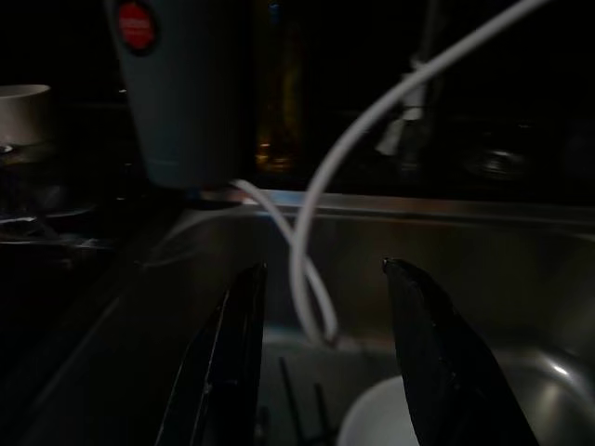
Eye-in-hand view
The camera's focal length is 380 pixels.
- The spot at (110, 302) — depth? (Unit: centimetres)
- Estimated at 28.7 centimetres.
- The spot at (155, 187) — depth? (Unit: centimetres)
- Estimated at 41.1 centimetres.
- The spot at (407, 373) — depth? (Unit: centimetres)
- Estimated at 8.5 centimetres.
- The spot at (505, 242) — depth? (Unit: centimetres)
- Estimated at 39.1 centimetres.
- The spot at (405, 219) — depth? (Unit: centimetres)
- Estimated at 40.1 centimetres.
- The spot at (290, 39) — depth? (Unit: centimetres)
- Estimated at 38.0 centimetres.
